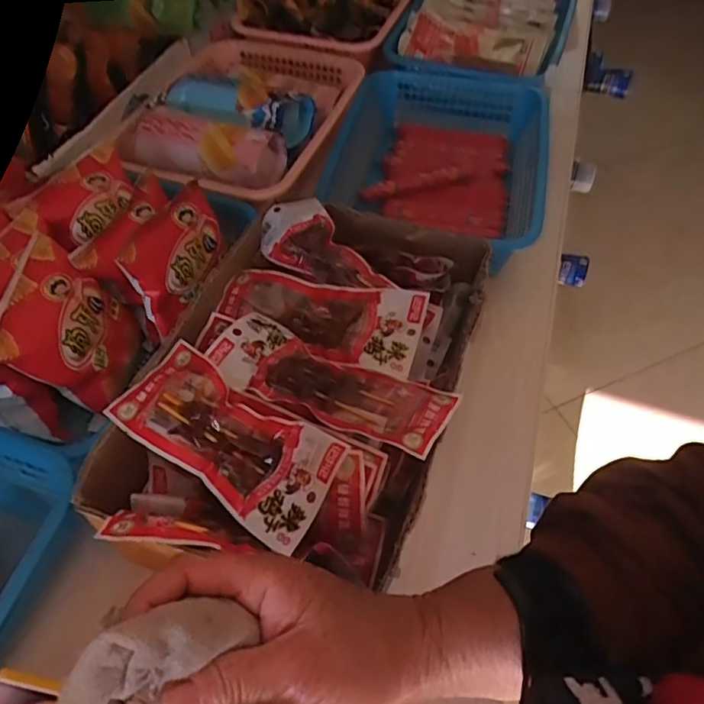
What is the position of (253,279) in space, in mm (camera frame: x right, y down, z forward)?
(-94, -70, 551)

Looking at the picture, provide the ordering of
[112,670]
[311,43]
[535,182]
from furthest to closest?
[311,43]
[535,182]
[112,670]

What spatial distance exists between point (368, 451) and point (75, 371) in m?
0.276

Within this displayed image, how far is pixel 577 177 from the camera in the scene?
1.162 meters

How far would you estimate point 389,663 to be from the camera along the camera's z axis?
263 millimetres

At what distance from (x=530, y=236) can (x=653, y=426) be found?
1.103 m

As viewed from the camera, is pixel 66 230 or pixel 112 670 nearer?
pixel 112 670

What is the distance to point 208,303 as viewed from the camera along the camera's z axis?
1.657 ft

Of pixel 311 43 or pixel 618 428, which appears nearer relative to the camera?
pixel 311 43

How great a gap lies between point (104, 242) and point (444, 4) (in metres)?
0.744

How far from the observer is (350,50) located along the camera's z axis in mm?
861

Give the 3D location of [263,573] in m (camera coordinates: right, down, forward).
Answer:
(-0.042, 0.105, 0.272)

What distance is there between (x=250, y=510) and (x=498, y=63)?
768mm

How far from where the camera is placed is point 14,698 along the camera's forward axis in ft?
1.178

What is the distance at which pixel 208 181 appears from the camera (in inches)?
25.55

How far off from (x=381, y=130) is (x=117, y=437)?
544 mm

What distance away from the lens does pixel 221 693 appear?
0.248 m

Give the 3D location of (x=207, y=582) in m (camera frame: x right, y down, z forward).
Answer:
(-0.067, 0.106, 0.267)

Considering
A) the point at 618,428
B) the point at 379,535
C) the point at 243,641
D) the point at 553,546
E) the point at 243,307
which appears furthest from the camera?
the point at 618,428

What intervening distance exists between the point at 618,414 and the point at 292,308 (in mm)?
1216

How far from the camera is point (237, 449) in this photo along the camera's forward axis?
41.2 centimetres

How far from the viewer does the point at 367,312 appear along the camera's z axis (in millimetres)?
505

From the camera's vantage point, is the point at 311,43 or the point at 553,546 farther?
the point at 311,43
